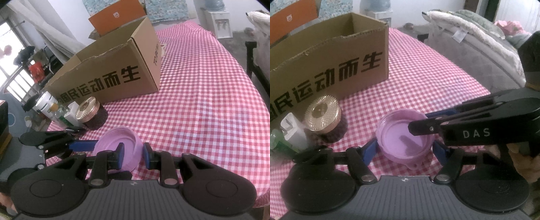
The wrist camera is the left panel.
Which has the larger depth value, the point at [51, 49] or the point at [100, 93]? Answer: The point at [51, 49]
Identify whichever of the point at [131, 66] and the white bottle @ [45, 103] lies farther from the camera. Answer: The white bottle @ [45, 103]
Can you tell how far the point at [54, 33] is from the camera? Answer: 86.5 cm
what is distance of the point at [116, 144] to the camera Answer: 17.1 cm
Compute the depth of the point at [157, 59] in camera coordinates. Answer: 26.5 cm
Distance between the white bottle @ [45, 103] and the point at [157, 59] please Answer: 28.6 cm
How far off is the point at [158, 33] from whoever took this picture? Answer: 42.8 cm
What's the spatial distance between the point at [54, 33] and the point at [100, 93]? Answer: 121.4 cm
